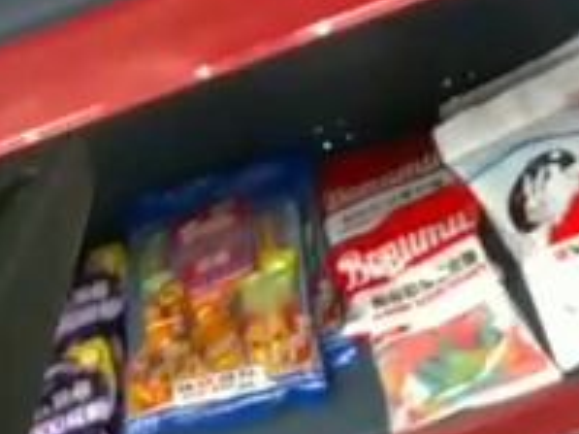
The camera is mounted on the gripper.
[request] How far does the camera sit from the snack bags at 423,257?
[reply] 28.6 in.
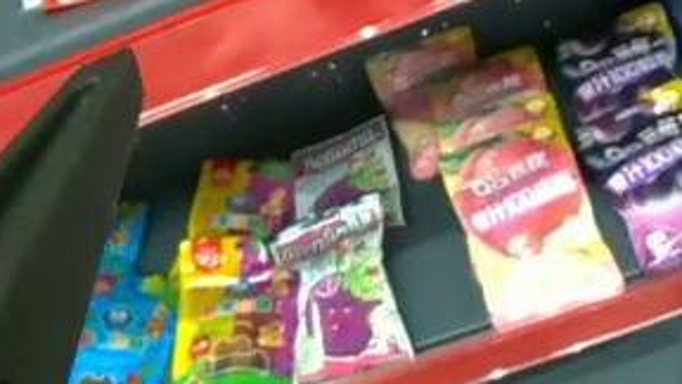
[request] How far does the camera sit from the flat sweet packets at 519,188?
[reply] 26.6 in.
